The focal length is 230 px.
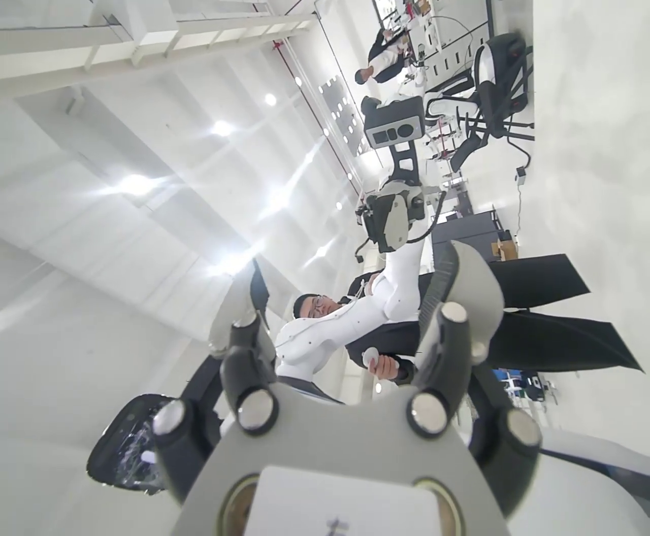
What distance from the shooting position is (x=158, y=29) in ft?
9.969

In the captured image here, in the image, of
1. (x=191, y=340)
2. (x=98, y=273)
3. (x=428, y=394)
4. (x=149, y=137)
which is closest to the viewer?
(x=428, y=394)

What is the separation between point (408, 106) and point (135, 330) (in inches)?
177.00

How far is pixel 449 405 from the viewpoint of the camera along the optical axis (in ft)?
0.204

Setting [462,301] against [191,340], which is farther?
[191,340]

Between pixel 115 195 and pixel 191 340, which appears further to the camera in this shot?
pixel 191 340

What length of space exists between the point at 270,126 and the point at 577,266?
5.575 meters

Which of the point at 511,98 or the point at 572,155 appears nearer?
the point at 572,155

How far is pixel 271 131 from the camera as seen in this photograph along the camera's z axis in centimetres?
482.1

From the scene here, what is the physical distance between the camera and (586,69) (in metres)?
0.191

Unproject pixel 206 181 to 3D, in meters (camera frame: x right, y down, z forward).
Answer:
(-2.310, -1.159, 3.774)

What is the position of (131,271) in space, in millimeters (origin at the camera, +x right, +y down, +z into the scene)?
(-2967, 294, 3152)

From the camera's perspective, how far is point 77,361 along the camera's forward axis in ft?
9.316

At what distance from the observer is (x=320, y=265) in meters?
5.479

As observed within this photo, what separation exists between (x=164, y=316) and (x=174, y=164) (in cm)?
233.5

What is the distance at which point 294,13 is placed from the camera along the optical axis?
16.301 ft

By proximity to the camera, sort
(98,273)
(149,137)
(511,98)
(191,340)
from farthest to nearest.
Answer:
(191,340), (149,137), (98,273), (511,98)

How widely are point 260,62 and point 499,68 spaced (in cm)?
507.9

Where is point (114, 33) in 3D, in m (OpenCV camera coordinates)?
(-3.153, -2.983, 3.071)

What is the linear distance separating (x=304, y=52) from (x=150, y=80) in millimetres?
3699

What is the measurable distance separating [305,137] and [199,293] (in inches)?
162.17

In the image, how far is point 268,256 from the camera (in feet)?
14.715

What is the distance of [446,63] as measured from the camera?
2.660 meters
